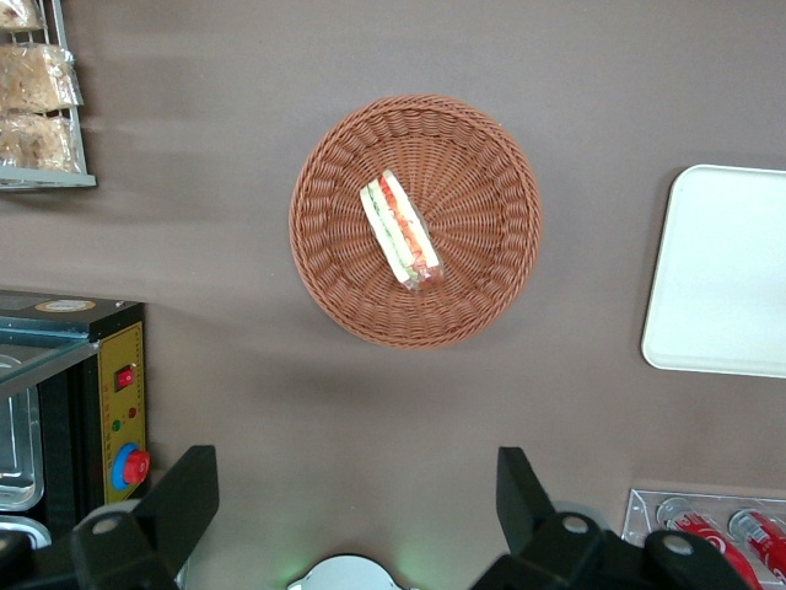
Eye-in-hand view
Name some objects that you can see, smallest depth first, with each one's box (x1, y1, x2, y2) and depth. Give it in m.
1. black yellow machine: [0, 290, 150, 546], 0.515 m
2. wrapped sandwich: [360, 170, 443, 290], 0.517 m
3. clear plastic tray: [0, 515, 52, 549], 0.528 m
4. packaged bread: [0, 43, 81, 113], 0.539 m
5. packaged bread: [0, 113, 84, 173], 0.552 m
6. brown wicker basket: [290, 95, 542, 349], 0.585 m
7. white rectangular tray: [642, 165, 786, 377], 0.622 m
8. clear plastic tray: [621, 489, 786, 589], 0.687 m

